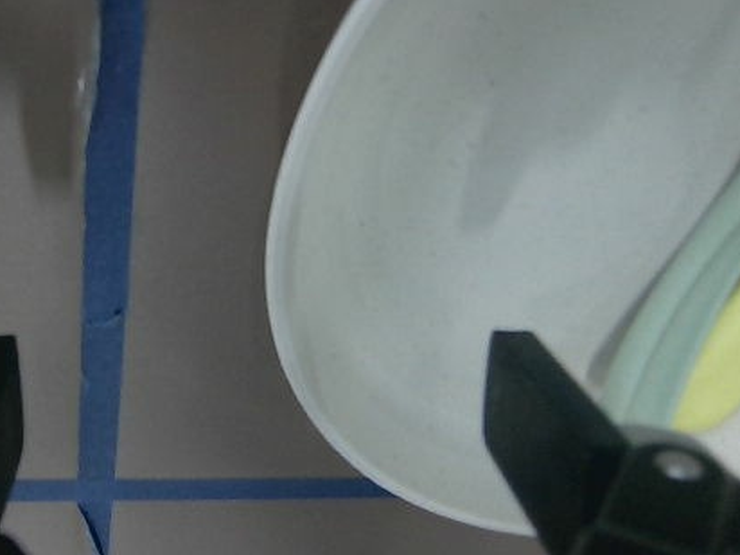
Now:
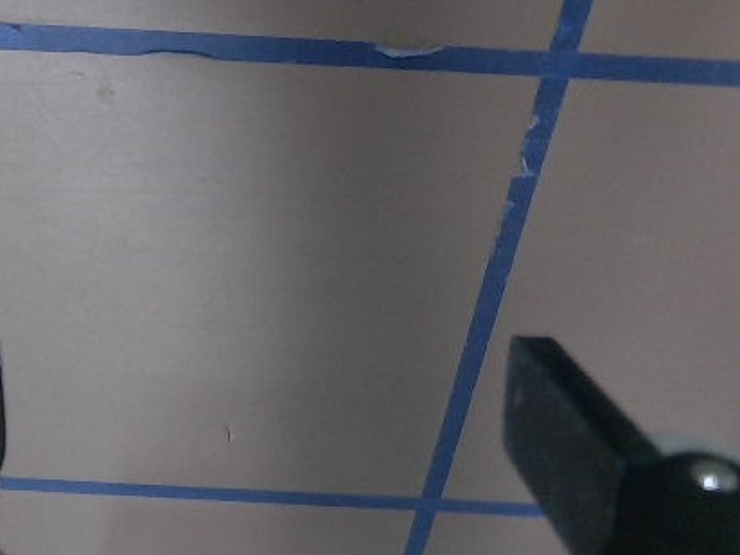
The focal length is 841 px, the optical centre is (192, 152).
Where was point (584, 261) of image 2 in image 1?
out of view
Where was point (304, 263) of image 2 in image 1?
out of view
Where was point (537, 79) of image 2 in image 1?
out of view
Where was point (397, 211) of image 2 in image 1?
out of view
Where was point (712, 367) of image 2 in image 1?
out of view
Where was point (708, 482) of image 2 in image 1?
on the gripper
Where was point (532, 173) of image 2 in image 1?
out of view
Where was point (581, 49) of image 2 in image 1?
out of view
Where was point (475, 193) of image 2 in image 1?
out of view
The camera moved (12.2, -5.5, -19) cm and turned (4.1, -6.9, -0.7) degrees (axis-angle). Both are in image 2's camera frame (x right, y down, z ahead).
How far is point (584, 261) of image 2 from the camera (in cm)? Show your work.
Match in image 1: out of view, so can't triangulate
Estimated depth: about 33.3 cm
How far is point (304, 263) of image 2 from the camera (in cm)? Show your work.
Match in image 1: out of view, so can't triangulate
Estimated depth: about 33.7 cm
